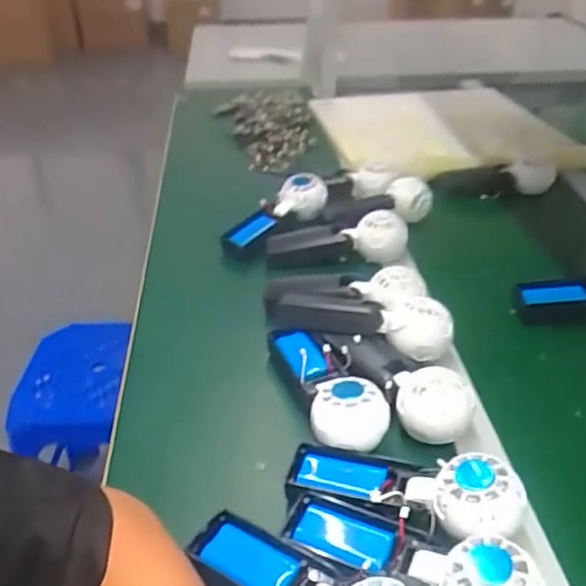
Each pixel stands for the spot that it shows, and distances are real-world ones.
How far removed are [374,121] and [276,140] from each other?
0.26 metres

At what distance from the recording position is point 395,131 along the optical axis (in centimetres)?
120.6

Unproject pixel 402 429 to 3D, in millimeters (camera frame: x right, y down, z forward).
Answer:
(94, 118, 524)

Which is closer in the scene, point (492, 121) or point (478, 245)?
point (478, 245)

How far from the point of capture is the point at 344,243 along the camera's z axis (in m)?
0.74

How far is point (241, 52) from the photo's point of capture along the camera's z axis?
4.978ft

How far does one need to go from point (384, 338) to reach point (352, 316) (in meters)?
0.04

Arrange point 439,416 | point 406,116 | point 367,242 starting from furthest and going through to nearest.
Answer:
1. point 406,116
2. point 367,242
3. point 439,416

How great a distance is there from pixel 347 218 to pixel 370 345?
22.3 centimetres

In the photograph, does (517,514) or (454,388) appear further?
(454,388)

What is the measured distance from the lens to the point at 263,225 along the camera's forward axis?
2.554ft

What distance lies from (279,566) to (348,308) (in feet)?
0.86

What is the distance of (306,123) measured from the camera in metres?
1.09

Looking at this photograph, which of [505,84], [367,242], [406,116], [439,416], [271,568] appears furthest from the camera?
[505,84]

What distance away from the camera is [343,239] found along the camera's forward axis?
74.1 centimetres

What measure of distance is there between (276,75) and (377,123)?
460 mm

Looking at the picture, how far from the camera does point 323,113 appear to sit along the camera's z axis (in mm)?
1220

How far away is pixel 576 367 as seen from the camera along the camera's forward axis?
23.34 inches

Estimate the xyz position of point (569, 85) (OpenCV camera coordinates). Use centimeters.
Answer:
(66.1, -49.5, 145.5)

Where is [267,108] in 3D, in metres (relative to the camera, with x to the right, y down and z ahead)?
(-0.050, -0.357, 1.181)

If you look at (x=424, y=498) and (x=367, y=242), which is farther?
(x=367, y=242)

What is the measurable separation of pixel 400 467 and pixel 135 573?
0.21m

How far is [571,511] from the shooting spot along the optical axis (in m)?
0.49
